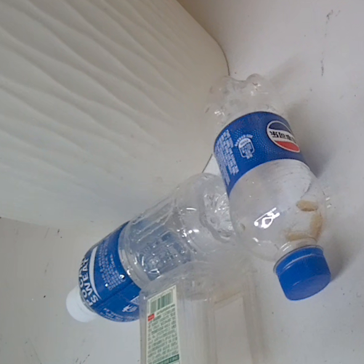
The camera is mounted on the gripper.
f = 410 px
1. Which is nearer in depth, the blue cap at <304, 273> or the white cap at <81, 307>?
The blue cap
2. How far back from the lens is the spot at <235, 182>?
About 267 mm
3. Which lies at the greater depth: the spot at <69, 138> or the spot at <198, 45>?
The spot at <198, 45>
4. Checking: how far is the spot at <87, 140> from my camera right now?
About 330 mm
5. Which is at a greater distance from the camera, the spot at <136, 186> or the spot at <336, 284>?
The spot at <136, 186>
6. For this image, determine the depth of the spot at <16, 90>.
About 299 mm
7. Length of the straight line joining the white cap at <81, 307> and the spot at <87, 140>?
About 131 mm
